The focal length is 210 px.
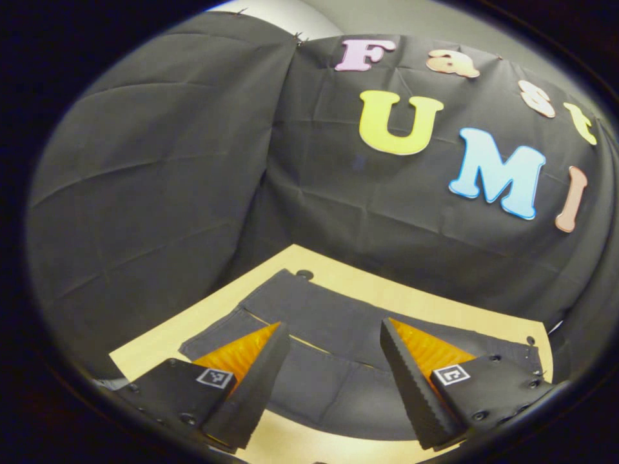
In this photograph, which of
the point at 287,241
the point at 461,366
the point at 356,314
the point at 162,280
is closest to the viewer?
the point at 461,366

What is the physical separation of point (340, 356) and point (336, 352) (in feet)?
0.053

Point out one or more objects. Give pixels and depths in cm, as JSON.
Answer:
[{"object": "jeans", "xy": [332, 348], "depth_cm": 45.4}]

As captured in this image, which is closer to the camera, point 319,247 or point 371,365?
point 371,365

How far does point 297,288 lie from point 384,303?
11.80 inches

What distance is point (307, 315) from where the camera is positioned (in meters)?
0.554

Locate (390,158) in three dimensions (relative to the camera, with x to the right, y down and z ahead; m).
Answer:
(0.318, -0.342, 0.735)

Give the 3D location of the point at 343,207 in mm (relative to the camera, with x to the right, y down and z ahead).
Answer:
(152, -126, 900)

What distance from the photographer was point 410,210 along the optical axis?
0.741 meters

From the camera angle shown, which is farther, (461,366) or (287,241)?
(287,241)

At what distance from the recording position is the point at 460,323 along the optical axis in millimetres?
512

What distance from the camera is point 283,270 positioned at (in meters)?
0.733

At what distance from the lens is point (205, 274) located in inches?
43.44

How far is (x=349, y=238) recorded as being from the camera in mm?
916

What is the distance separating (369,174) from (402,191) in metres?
0.160

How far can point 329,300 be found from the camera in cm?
61.9

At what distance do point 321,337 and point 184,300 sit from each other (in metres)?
0.934

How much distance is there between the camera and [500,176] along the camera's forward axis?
50.1cm
